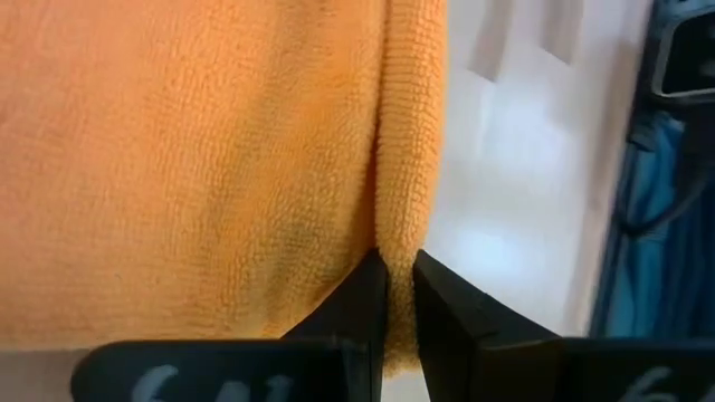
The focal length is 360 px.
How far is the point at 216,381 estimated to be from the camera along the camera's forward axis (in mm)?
36

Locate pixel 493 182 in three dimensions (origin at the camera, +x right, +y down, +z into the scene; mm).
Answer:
(54, -9, 147)

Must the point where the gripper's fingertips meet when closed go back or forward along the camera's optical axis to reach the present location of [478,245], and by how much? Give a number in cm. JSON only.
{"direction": "forward", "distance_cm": 3.8}

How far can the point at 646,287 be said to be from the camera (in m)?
0.210

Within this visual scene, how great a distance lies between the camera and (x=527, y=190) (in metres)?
0.157

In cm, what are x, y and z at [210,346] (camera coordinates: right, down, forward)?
(-1.5, 1.4, 3.5)

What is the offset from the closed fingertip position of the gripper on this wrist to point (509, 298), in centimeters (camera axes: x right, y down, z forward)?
(5.6, 2.3, 5.1)

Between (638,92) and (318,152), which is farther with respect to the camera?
(638,92)

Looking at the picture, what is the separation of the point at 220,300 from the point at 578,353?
0.292ft

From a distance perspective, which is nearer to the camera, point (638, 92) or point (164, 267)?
point (164, 267)

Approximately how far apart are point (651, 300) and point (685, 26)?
0.499 ft

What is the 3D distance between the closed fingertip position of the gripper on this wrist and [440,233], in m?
0.036

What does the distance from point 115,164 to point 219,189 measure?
25mm

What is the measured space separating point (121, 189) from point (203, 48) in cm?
4.3

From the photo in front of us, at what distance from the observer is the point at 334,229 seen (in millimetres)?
101

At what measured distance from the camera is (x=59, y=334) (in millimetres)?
87

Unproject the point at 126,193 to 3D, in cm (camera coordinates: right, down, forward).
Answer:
(-5.9, -0.3, 9.1)

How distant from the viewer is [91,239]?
88mm

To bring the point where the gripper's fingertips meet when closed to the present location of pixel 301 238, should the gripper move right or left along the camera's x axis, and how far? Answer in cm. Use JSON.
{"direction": "left", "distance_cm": 2.7}

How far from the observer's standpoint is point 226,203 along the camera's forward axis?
0.101 meters

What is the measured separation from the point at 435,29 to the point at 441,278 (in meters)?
0.067

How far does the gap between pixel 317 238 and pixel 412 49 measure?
0.058m

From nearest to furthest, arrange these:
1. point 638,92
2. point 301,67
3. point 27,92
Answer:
point 27,92
point 301,67
point 638,92

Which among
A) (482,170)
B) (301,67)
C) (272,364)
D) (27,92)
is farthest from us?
(482,170)

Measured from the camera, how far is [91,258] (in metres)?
0.088

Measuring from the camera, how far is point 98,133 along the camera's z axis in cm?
8.8

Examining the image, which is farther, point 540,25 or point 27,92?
point 540,25
